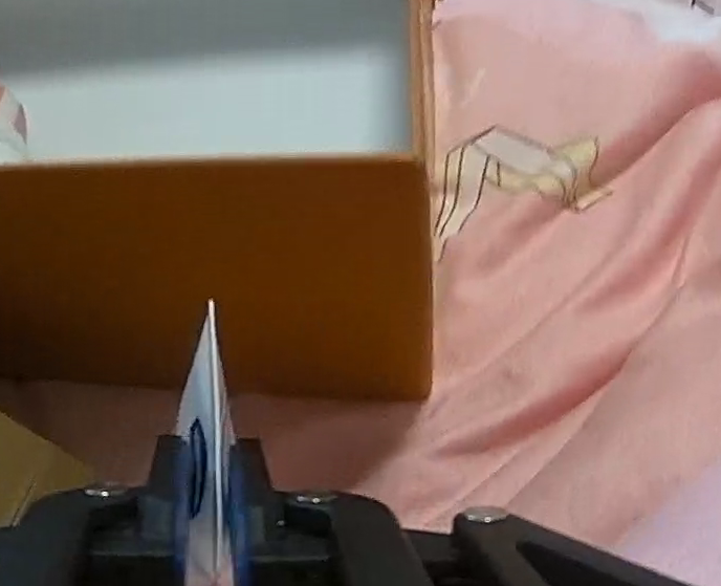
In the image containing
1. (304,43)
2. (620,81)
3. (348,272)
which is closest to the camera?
(348,272)

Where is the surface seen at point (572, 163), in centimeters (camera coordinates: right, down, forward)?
(8.6, -5.1, 30.5)

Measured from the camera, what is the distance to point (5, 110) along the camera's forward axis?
11.56 inches

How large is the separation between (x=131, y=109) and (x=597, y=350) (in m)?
0.239

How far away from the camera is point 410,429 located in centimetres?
25.1

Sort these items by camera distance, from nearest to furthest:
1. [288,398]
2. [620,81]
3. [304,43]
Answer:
1. [288,398]
2. [620,81]
3. [304,43]

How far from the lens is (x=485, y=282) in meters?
0.285

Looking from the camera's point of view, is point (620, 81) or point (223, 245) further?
point (620, 81)

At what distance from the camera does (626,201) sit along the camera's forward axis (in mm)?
296

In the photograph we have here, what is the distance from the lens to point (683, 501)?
15.6 centimetres

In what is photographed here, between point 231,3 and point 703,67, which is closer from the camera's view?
point 703,67

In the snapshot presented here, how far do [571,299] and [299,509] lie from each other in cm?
18.3

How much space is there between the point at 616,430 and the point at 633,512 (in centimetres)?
2.7

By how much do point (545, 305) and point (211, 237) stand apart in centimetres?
13.1

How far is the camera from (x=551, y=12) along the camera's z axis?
1.203 ft

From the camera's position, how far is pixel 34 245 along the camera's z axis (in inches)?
8.00

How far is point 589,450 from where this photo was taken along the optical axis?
0.199 meters

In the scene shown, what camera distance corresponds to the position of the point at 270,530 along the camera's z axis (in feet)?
0.329

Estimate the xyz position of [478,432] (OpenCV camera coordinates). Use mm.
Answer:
(37, 42, 238)

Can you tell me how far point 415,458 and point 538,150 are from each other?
14.2 cm

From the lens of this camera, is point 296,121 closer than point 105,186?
No

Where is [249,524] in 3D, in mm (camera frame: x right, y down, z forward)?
(-14, 31, 102)

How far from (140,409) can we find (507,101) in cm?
19.9
